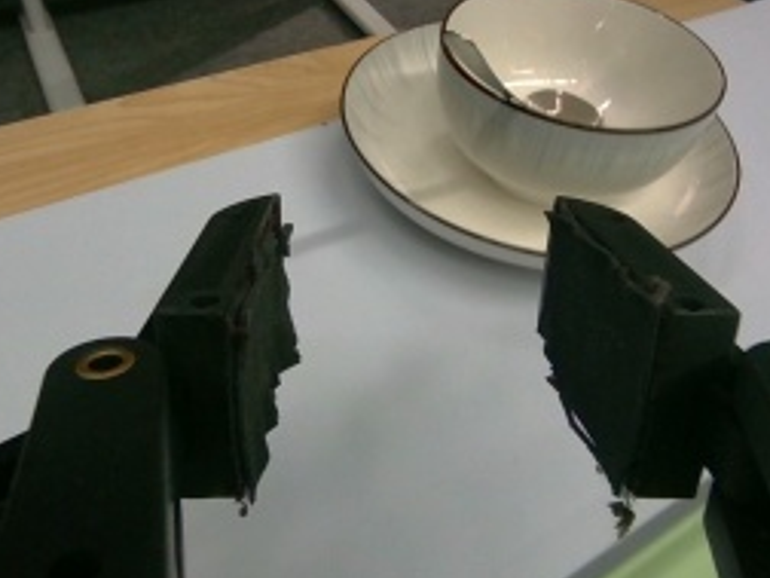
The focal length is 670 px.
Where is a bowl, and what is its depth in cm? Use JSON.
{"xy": [582, 81], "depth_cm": 31.4}
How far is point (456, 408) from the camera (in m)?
0.234
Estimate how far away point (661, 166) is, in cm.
25.5
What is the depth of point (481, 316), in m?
0.262
